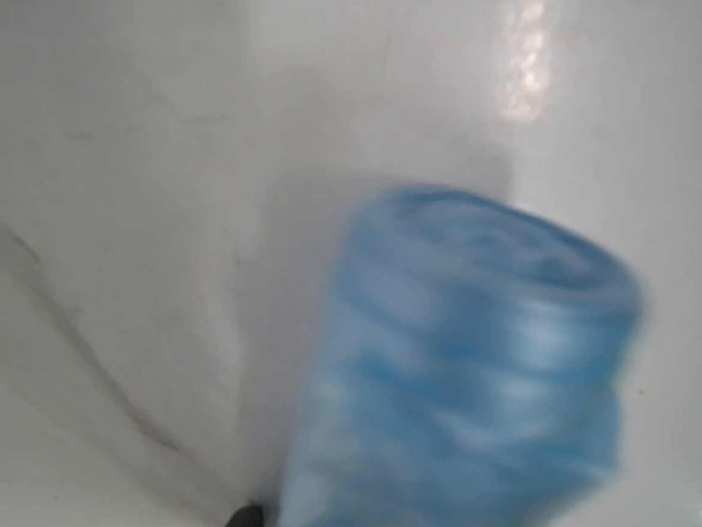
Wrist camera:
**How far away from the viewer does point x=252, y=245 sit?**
About 6.6 cm

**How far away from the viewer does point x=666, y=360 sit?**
About 7.7 cm

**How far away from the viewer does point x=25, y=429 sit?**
About 8.2 cm

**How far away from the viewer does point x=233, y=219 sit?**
About 6.5 cm

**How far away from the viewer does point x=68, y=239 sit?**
About 6.6 cm

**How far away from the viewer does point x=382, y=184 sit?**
About 6.2 cm

